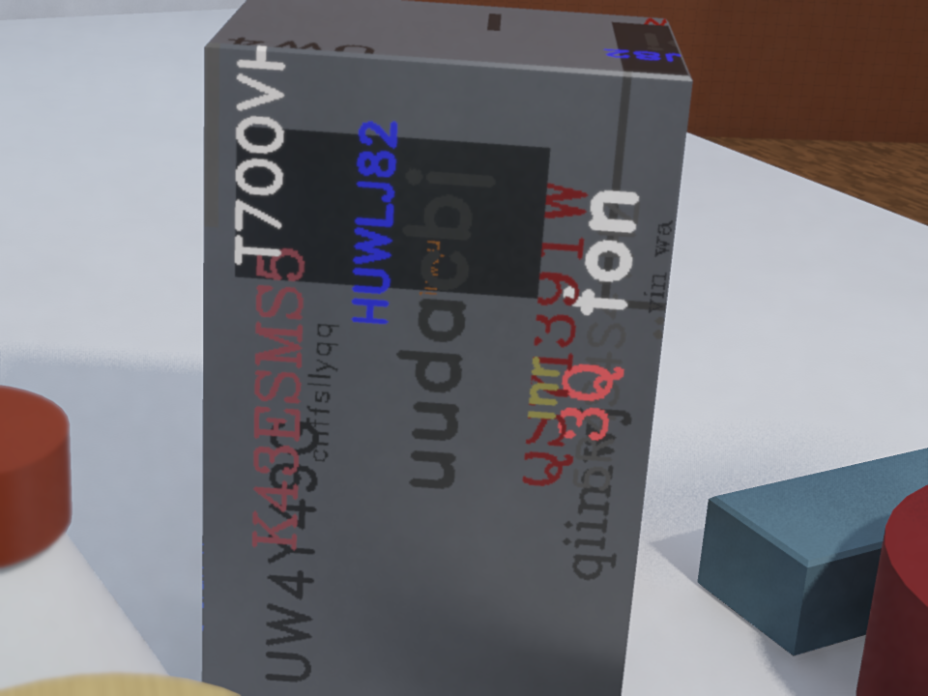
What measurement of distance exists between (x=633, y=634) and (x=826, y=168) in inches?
129.08

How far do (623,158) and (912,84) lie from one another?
12.008 feet

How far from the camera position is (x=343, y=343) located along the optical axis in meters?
0.353

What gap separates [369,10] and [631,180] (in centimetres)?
7.8

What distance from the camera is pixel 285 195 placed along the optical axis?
0.341 metres

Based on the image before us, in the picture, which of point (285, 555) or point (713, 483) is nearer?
point (285, 555)

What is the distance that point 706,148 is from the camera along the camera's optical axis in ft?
3.033

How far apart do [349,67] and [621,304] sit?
2.96 inches

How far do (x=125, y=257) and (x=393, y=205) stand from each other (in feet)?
1.237

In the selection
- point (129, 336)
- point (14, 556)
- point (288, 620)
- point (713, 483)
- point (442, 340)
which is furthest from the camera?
point (129, 336)

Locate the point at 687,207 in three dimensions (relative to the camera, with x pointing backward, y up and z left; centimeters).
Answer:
(-81.6, 6.9, -11.1)

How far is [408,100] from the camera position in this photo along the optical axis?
1.092 ft

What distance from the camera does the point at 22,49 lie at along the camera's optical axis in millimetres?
1046

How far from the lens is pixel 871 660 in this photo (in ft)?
1.316

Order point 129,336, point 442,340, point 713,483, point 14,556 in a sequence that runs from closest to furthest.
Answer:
point 14,556, point 442,340, point 713,483, point 129,336

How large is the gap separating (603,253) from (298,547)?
9.7 cm

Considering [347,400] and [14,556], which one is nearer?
[14,556]

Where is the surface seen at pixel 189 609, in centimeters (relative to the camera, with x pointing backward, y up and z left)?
(-44.1, -7.0, 7.3)

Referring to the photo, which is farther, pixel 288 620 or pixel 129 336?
pixel 129 336

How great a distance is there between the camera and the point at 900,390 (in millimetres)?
614

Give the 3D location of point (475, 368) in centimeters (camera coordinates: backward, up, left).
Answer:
(-35.4, -0.4, -0.2)

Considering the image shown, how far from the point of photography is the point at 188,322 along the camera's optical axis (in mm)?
632

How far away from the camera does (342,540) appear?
1.217ft
